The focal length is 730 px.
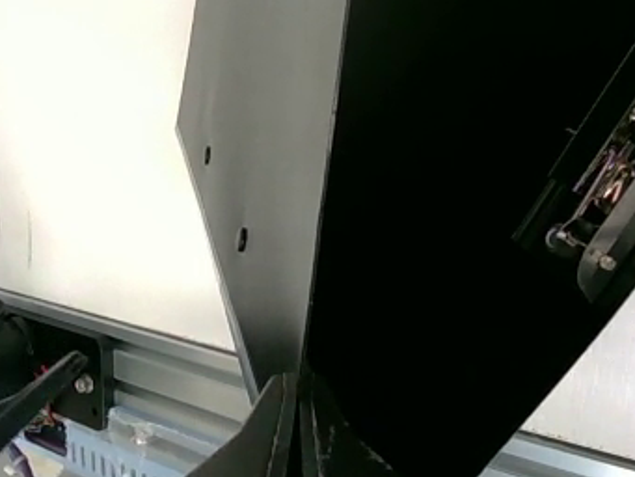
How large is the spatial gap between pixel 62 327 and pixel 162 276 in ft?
0.351

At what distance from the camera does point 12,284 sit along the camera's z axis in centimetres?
55.6

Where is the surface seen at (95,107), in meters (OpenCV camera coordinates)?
(-0.143, -0.084, 0.476)

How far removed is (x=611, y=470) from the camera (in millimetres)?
305

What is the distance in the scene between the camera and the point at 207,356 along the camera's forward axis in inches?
17.26

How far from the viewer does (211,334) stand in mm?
436

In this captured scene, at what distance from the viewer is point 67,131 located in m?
0.495

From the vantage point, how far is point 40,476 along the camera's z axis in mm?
568

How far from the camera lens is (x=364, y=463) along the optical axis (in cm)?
9.5

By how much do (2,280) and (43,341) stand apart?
0.262ft

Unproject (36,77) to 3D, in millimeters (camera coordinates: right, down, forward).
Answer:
(-195, -110, 509)

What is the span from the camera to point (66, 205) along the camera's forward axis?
1.657 feet

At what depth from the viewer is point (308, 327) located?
14.1cm

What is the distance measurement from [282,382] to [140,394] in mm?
372

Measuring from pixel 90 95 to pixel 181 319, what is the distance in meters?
0.158

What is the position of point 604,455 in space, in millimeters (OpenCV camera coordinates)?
(124, 94, 308)
